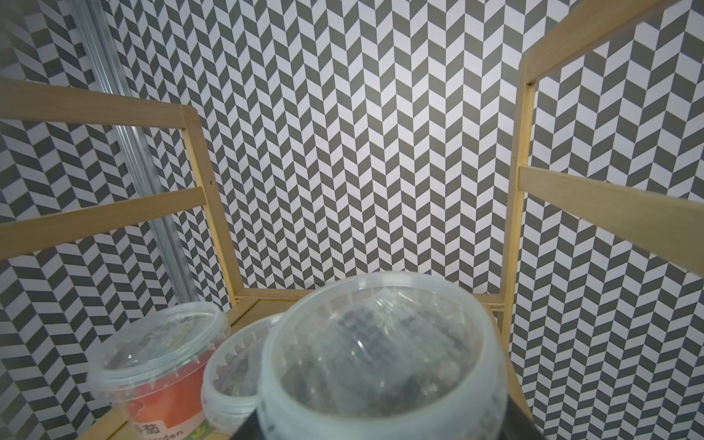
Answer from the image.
The spot at (91, 366) is less than 6 centimetres from camera, true? Answer yes or no. -> no
The red-labelled tub near (153, 365) is less than 6 centimetres from camera, true? Answer yes or no. -> no
The shelf near (609, 206) is less than 5 centimetres from camera, true? Answer yes or no. -> no
The spot at (271, 236) is less than 35 centimetres from camera, true? Answer yes or no. -> no
The spot at (322, 179) is less than 80 centimetres from camera, true? Answer yes or no. -> yes
The spot at (384, 208) is less than 70 centimetres from camera, true? Answer yes or no. -> yes
Can you tell how far the spot at (539, 356) is from the camera? -> 45.6 centimetres
